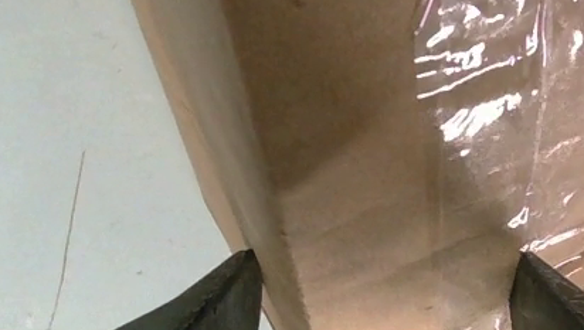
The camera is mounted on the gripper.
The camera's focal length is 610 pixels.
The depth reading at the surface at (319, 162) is 97 mm.
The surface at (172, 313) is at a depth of 106 mm.
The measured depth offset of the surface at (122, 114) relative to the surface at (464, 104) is 106 mm.
